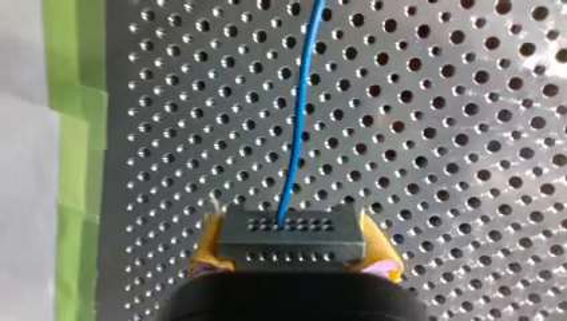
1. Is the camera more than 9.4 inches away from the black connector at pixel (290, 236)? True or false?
false
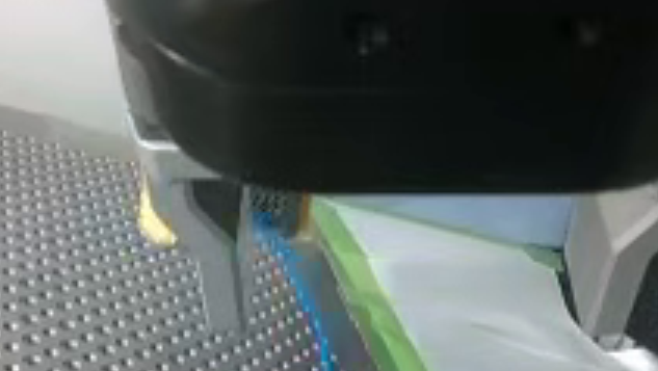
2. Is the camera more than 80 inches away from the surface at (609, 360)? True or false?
false
